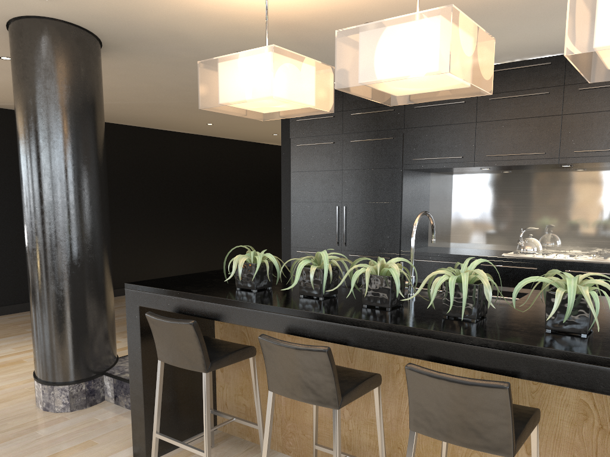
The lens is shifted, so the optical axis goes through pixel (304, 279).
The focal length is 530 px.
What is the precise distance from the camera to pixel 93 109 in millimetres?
3840

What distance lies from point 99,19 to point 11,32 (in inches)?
24.7

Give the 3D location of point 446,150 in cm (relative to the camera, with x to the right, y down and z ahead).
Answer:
(134, -122, 497)

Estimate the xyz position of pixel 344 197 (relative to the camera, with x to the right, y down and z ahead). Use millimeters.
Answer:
(423, -885, 5701)

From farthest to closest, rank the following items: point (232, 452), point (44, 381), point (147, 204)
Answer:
point (147, 204), point (44, 381), point (232, 452)

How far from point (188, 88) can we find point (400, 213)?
8.68ft

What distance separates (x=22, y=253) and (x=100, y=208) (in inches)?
159

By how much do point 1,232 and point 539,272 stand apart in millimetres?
6573

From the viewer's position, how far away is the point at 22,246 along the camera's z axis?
7.24 meters

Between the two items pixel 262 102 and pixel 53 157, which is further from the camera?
pixel 53 157

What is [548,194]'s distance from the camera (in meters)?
5.12

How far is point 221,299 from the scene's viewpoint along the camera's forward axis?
256 centimetres

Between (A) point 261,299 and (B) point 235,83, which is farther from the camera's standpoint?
(B) point 235,83

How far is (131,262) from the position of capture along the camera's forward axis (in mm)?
8676

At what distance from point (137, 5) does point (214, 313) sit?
2.06 metres

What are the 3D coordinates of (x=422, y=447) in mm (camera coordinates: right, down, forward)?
(595, 855, 2658)

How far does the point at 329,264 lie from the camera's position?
2521mm

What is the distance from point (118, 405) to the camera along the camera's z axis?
157 inches

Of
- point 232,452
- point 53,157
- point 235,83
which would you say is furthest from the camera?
point 53,157

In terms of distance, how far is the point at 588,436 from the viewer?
2.19m

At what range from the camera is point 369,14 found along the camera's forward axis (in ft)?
11.2

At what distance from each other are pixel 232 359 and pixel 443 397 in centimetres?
129

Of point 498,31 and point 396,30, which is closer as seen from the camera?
point 396,30
